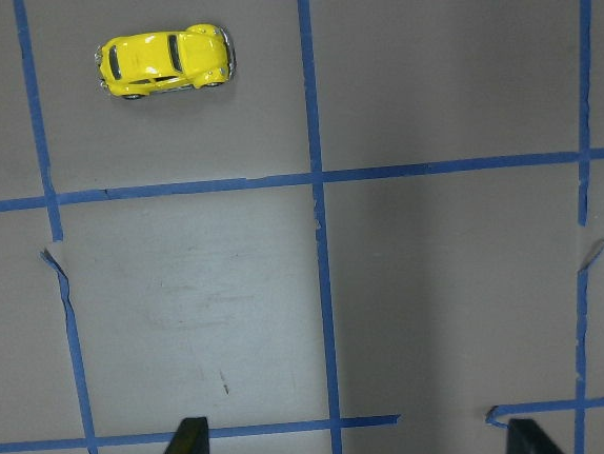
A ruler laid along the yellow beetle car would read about 11.4 centimetres.
